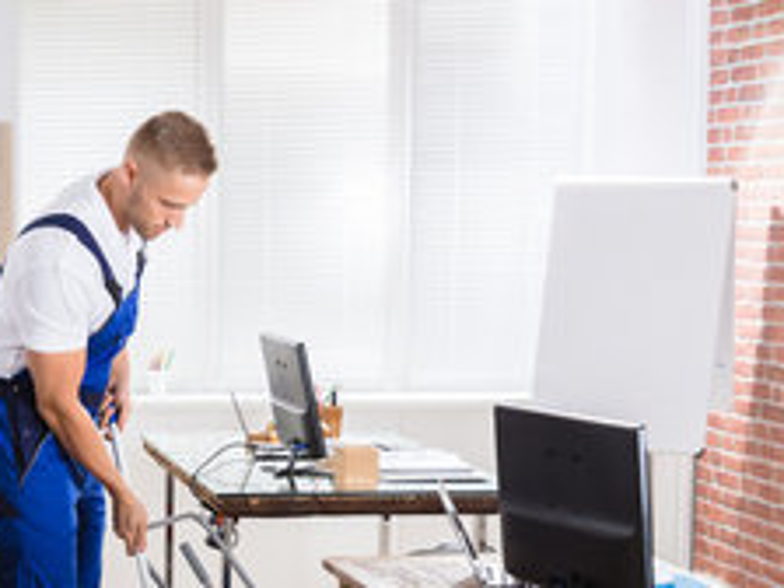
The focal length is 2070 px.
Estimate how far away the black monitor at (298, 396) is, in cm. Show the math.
Opposite edges: (282, 336), (303, 456)
Real span ≈ 33.0 cm
Apparent span = √((303 − 282)² + (456 − 336)²) = 122 px
Depth = focal length × real span ÷ apparent span = 2070 × 33.0 ÷ 122 = 559.9 cm
